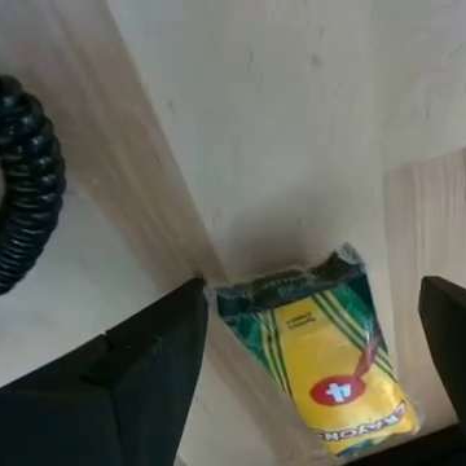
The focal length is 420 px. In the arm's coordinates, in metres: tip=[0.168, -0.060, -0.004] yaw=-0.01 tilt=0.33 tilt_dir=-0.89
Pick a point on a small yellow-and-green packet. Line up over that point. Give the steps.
Small yellow-and-green packet: at (325, 356)
Going straight down, the gripper lands at: (325, 301)
Error right in the picture ≈ -0.003 m
Error up in the picture ≈ -0.007 m
Picture right, in the arm's axes = (cos(yaw), sin(yaw)) = (cos(-0.01), sin(-0.01)) = (1.000, -0.010)
Picture up, in the arm's axes = (-sin(yaw), cos(yaw)) = (0.010, 1.000)
Move = error right × picture right + error up × picture up = -0.003 × (1.000, -0.010) + (-0.007) × (0.010, 1.000) = (-0.003, -0.007) m
New position = tip + move = (0.168, -0.060) + (-0.003, -0.007) = (0.165, -0.067) m
Distance to move = √((-0.003)² + (-0.007)²) = 0.008 m
Lined up already (within 0.02 m)? 0.008 < 0.02, so yes
